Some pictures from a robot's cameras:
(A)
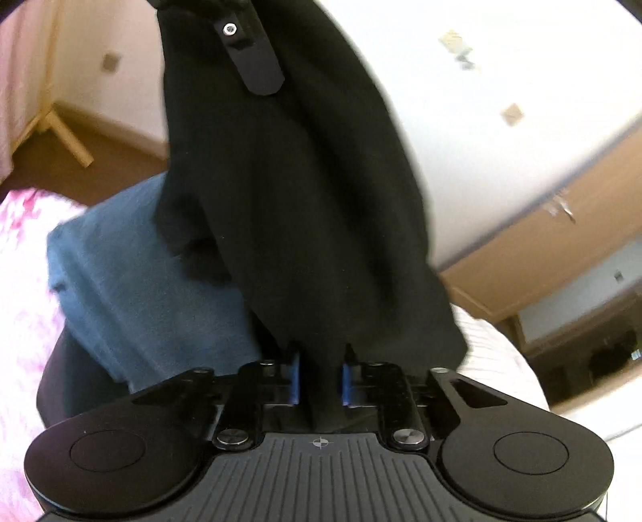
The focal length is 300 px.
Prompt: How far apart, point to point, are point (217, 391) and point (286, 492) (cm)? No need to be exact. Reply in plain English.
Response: Somewhere around 5 cm.

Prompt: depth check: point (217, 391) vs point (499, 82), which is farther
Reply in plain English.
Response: My answer is point (499, 82).

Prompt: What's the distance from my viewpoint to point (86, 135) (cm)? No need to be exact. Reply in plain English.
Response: Around 88 cm.

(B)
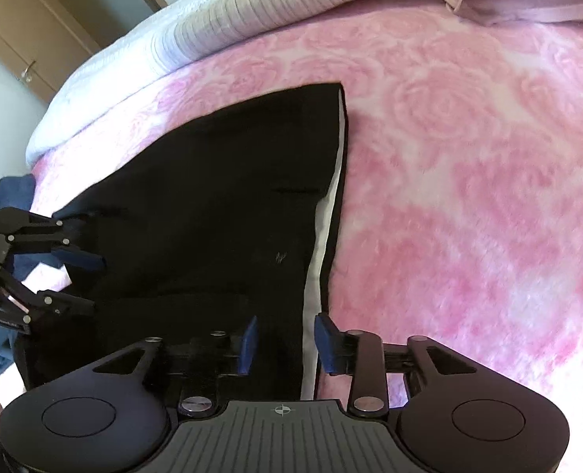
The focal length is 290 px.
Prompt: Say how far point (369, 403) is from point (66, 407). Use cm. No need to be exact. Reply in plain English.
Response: About 7 cm, straight-line.

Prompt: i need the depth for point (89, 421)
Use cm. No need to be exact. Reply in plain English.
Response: 4 cm or so.

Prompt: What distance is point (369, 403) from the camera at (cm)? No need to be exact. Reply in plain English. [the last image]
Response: Depth: 6 cm.

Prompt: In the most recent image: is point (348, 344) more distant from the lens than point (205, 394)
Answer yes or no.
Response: yes

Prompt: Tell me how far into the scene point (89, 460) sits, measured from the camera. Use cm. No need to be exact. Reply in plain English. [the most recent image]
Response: 3 cm from the camera.

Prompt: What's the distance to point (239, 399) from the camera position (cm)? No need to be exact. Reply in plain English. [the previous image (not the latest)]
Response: 7 cm from the camera.

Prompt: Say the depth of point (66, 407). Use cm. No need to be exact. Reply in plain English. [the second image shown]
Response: Roughly 4 cm.

